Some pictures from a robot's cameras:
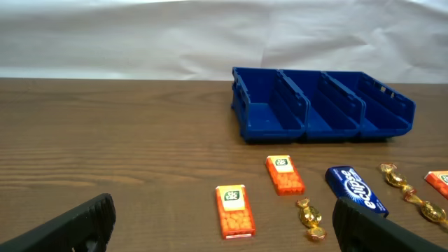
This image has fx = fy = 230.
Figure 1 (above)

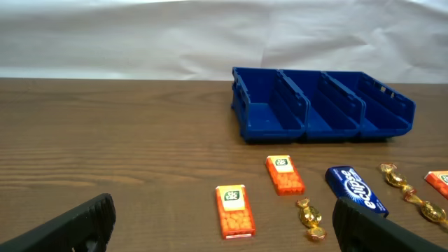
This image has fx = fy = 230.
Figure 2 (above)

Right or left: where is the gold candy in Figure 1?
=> right
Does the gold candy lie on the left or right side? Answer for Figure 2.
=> right
